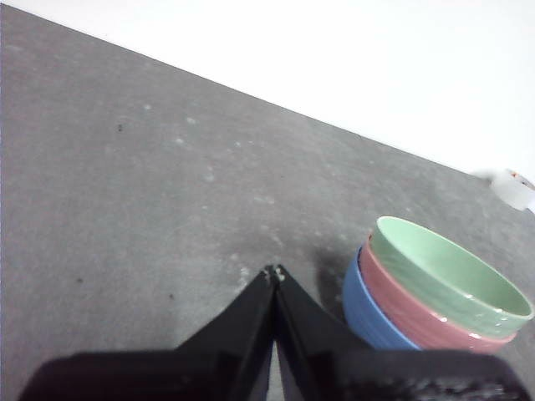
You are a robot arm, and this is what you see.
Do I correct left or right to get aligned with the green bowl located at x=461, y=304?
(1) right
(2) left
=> (1)
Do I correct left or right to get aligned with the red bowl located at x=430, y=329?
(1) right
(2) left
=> (1)
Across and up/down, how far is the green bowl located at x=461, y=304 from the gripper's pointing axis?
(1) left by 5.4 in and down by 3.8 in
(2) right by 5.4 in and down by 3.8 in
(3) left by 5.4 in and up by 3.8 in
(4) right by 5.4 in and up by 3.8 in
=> (2)
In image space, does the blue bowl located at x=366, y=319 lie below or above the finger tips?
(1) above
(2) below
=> (2)
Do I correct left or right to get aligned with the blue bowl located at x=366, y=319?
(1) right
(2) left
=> (1)
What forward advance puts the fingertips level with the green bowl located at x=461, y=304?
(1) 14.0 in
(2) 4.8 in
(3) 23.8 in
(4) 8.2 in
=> (2)
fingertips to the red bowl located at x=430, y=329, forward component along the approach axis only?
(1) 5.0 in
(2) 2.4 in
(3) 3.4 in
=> (1)
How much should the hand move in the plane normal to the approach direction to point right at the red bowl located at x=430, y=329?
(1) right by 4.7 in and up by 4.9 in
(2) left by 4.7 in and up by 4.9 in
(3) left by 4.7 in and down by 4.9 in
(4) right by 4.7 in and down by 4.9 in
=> (4)
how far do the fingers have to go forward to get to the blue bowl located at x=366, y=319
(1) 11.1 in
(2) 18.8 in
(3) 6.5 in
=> (3)
